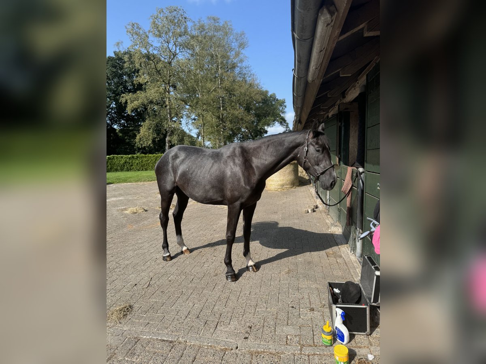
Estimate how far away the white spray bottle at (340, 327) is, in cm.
236.3
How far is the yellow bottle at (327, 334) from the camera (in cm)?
235.0
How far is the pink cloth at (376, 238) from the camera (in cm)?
197.3
